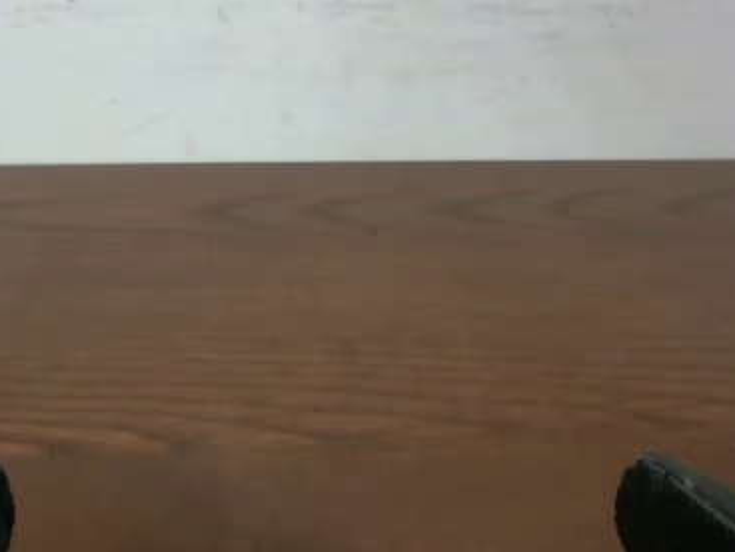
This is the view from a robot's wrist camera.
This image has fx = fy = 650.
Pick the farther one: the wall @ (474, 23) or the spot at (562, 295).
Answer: wall @ (474, 23)
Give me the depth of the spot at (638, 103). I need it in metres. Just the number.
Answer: 0.628
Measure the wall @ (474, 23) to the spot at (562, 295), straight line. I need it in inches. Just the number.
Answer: 10.3
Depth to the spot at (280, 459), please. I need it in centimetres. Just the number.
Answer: 31.3
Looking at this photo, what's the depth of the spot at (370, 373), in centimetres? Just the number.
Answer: 37.0
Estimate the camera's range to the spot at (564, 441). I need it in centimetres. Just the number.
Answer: 33.9
